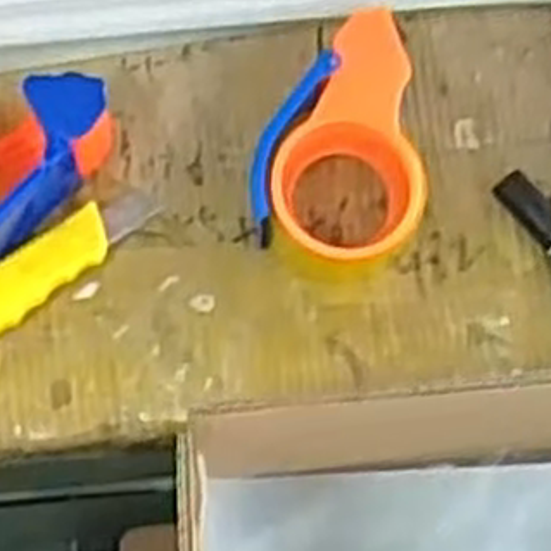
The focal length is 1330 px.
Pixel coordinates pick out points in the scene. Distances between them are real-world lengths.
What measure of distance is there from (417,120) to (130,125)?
0.536 ft

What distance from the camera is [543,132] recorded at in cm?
77.4

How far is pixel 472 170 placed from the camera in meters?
0.764

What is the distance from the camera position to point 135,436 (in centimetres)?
69.8

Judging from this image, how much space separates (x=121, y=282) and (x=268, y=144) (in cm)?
11.1

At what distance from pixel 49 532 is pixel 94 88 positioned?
32.60 inches

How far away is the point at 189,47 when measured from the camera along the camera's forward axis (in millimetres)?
764

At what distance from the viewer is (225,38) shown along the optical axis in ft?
2.526

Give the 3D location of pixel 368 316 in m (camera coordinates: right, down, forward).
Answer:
(0.051, 0.022, 0.725)

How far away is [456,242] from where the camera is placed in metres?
0.747

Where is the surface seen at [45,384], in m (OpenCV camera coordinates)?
(-0.122, 0.058, 0.703)

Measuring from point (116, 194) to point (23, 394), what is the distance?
12.3 centimetres

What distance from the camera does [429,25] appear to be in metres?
0.784

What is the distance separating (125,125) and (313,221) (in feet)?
0.392

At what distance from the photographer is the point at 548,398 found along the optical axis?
2.512 feet

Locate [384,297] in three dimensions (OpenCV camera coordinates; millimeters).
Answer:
(59, 12, 729)

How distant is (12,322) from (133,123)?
0.135 metres

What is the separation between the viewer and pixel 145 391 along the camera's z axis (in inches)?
27.74
